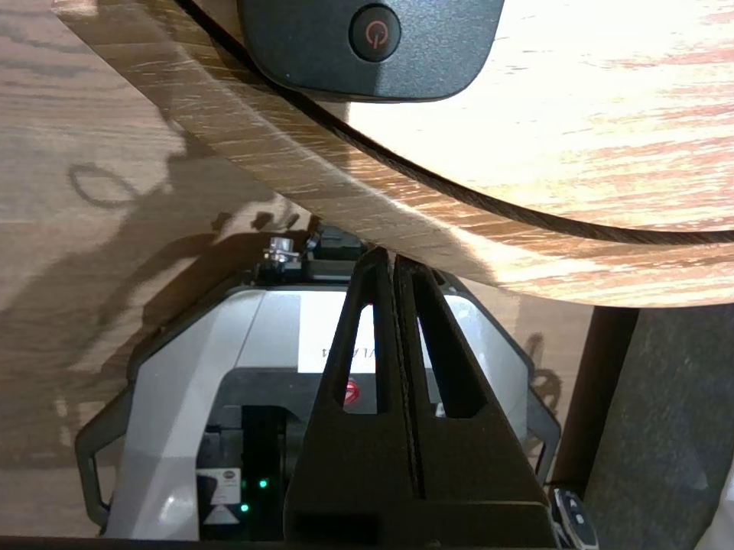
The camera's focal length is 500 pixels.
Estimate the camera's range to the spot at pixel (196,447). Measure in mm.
Roughly 564 mm.
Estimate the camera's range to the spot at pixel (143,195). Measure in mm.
Roughly 683 mm.
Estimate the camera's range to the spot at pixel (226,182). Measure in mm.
Roughly 691 mm.
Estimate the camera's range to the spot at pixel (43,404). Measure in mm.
Roughly 798 mm.
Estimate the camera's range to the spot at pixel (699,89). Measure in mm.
Roughly 128 mm.
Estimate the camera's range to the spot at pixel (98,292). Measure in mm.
Roughly 736 mm.
